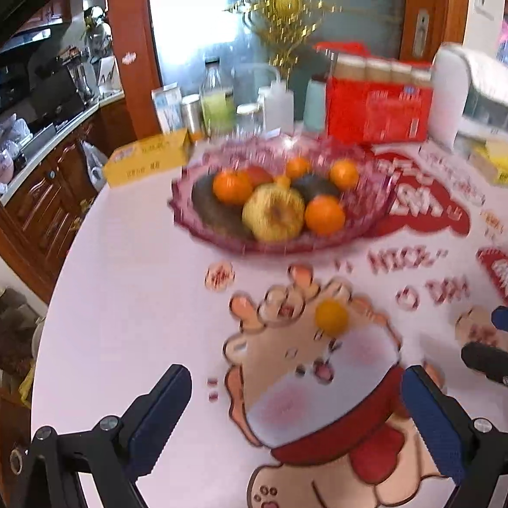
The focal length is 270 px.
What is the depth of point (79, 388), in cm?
21.4
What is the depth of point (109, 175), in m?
0.405
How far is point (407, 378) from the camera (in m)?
0.105
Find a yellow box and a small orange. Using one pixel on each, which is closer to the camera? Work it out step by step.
Yellow box: pixel (158, 153), depth ≈ 41.0 cm
Small orange: pixel (324, 216), depth ≈ 27.6 cm
Depths: 27.6 < 41.0
Answer: small orange
